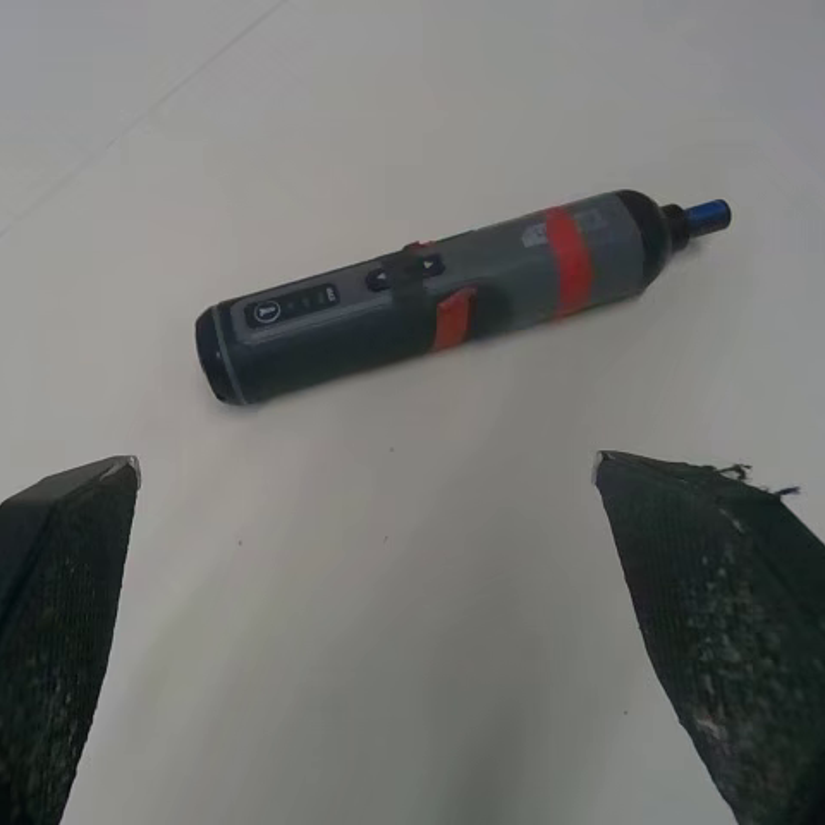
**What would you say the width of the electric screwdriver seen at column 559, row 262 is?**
1.3 inches

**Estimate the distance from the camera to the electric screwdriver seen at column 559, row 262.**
8.3 inches

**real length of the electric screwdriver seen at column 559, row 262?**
6.9 inches

